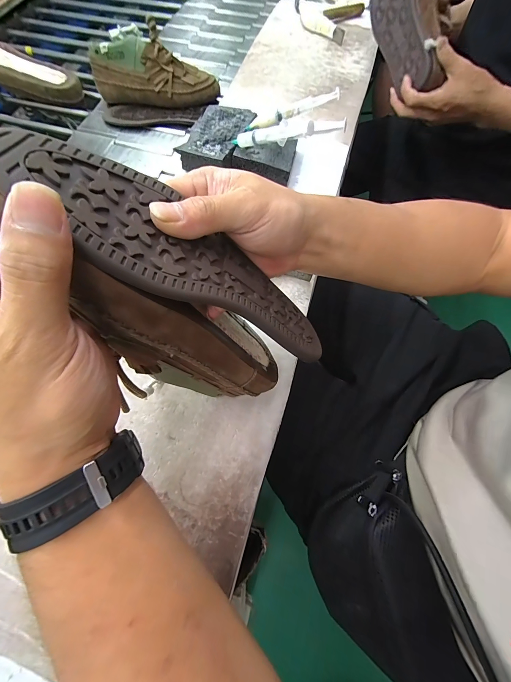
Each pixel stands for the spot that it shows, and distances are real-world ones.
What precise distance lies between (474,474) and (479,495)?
0.077 ft

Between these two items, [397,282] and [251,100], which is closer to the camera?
[397,282]

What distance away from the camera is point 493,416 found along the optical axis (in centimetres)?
27.4

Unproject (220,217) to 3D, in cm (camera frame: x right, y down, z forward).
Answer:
(-2.2, -7.7, 17.1)

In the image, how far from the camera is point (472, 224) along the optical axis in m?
0.272

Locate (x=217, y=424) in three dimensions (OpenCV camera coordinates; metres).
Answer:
(-0.041, 0.089, 0.297)

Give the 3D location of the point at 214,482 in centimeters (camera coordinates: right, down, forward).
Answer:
(-4.1, 13.9, 27.3)

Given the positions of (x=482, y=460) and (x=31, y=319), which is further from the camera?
(x=482, y=460)

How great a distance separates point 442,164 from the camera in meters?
0.646

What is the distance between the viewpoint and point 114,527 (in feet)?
0.446

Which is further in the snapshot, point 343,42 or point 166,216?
point 343,42

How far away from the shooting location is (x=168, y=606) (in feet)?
0.455

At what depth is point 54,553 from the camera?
12.0 centimetres

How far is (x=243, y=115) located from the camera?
0.436 meters

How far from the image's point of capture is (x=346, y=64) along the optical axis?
0.557m

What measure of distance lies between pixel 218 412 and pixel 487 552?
239 mm

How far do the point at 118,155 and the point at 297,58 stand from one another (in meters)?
0.418

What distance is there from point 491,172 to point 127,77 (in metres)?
0.794

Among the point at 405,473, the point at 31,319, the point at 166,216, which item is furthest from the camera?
the point at 405,473

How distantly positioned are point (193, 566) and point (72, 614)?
67 millimetres

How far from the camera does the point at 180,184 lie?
0.616ft

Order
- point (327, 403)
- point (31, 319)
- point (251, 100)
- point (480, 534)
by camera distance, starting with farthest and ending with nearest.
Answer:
point (251, 100)
point (327, 403)
point (480, 534)
point (31, 319)

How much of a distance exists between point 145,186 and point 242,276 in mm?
83
